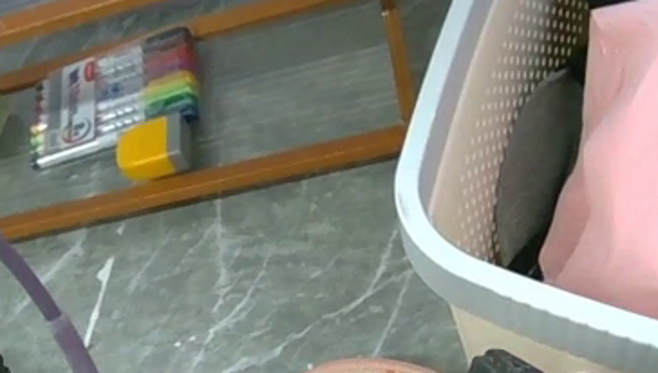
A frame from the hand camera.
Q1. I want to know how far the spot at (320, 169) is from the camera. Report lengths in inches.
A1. 21.8 inches

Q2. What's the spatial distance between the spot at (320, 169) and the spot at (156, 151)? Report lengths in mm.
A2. 118 millimetres

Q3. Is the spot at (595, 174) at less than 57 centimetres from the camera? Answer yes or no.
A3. yes

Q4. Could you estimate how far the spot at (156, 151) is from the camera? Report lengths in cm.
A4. 55.9 centimetres

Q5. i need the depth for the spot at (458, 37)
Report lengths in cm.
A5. 33.0 centimetres

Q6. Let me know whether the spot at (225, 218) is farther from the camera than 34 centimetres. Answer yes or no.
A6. yes

